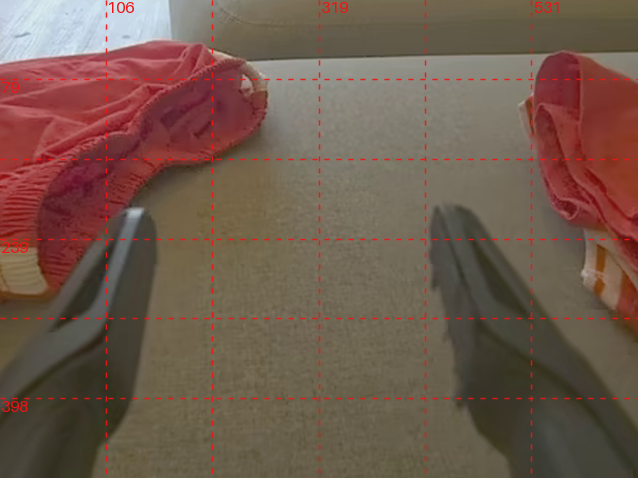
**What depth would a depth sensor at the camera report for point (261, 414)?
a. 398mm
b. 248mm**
b. 248mm

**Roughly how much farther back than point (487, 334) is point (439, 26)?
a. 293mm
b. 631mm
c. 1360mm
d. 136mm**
b. 631mm

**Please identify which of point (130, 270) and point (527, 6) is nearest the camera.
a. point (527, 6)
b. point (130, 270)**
b. point (130, 270)

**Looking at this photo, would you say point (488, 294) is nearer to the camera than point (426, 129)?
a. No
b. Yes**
b. Yes

